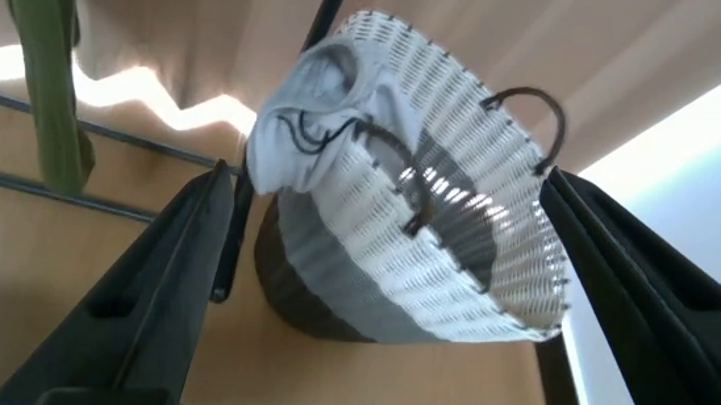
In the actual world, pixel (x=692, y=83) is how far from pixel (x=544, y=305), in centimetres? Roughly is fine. Just about 63 cm.
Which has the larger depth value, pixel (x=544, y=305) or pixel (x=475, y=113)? I'd go with pixel (x=475, y=113).
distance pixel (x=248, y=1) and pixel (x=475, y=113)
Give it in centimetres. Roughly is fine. Estimated: 45 cm.
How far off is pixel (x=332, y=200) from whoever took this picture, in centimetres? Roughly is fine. The depth is 56 cm.
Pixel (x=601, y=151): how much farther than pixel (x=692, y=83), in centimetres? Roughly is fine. Estimated 23 cm.
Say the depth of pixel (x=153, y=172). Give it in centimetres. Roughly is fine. Roughly 82 cm from the viewpoint.
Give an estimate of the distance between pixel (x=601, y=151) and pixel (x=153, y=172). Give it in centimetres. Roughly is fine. It comes to 105 cm.
